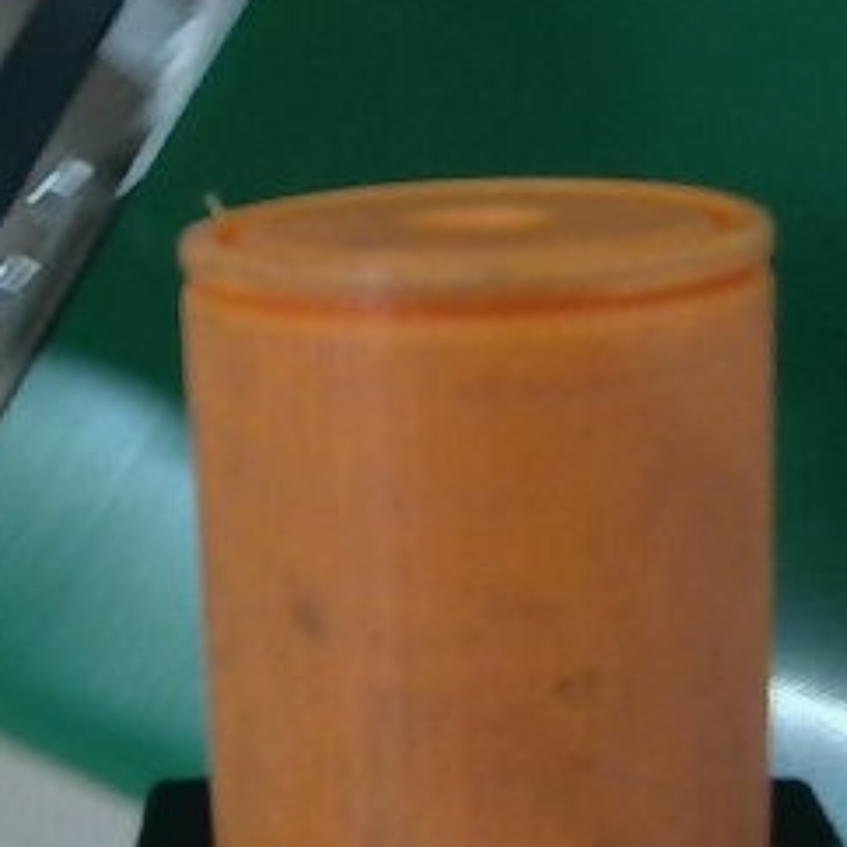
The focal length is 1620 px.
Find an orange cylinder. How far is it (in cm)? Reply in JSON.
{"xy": [484, 404], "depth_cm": 11.7}
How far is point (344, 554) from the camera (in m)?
0.122
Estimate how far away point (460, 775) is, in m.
0.121
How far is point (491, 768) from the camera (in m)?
0.121
